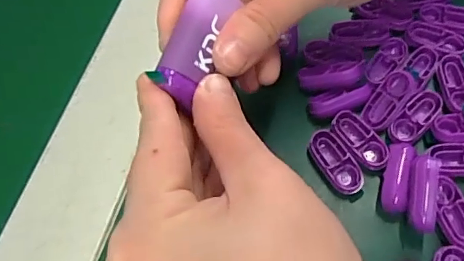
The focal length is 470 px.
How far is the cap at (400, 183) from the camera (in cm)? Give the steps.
Edges: (402, 143), (390, 215)
Physical span ≈ 3.5 cm
Span in pixels = √((402 - 390)² + (215 - 143)²) = 73 px
Distance = focal length · physical span / span in pixels = 470 · 3.5 / 73 = 22.5 cm
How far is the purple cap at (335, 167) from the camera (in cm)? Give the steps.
Edges: (313, 133), (357, 194)
Physical span ≈ 3.7 cm
Span in pixels = √((357 - 313)² + (194 - 133)²) = 75 px
Distance = focal length · physical span / span in pixels = 470 · 3.7 / 75 = 23.2 cm
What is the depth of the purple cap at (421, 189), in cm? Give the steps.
Edges: (426, 154), (420, 233)
Physical span ≈ 3.6 cm
Span in pixels = √((426 - 420)² + (233 - 154)²) = 79 px
Distance = focal length · physical span / span in pixels = 470 · 3.6 / 79 = 21.4 cm
